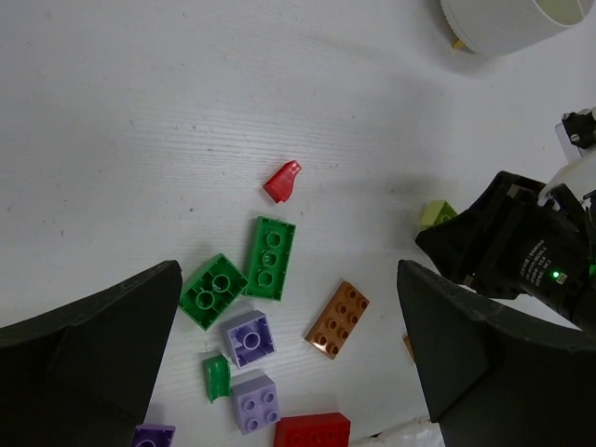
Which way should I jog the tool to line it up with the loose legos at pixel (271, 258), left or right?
Left

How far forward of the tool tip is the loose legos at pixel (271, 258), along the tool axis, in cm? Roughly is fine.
9 cm

